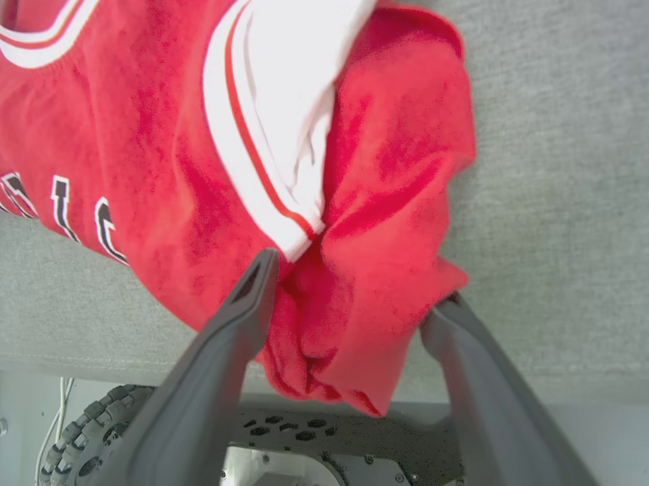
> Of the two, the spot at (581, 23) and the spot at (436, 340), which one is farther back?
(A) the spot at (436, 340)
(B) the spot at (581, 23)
(B) the spot at (581, 23)
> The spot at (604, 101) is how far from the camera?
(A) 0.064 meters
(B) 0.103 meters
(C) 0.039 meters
(B) 0.103 meters
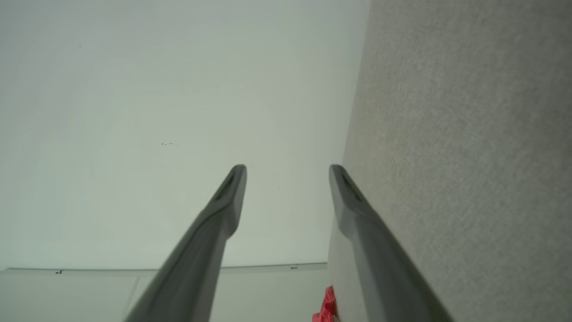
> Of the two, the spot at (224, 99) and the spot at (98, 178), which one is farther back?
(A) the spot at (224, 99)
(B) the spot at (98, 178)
(B) the spot at (98, 178)
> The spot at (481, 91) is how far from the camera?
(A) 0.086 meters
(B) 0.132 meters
(B) 0.132 meters
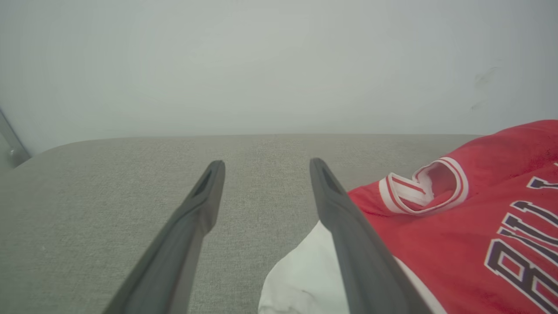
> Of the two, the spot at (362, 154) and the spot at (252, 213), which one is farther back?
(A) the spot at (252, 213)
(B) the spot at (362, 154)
(B) the spot at (362, 154)
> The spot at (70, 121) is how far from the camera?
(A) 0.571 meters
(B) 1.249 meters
(A) 0.571 meters
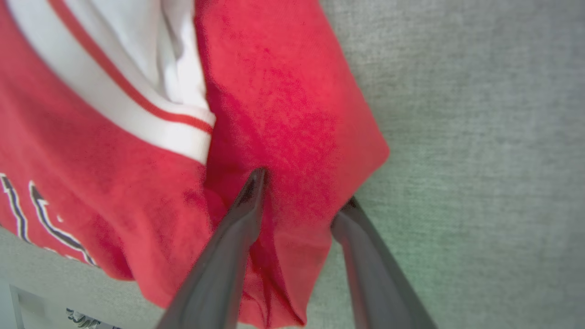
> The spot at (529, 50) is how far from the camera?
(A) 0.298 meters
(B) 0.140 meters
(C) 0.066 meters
(C) 0.066 meters
